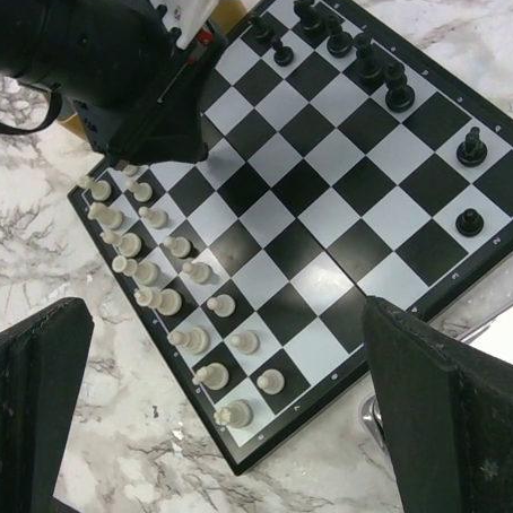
How much does the wrist need to advance for the fingertips to be even with the black-and-white checkered board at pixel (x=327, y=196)? Answer: 165 mm
Must the end effector translate rightward to align with the black-and-white checkered board? Answer: Yes
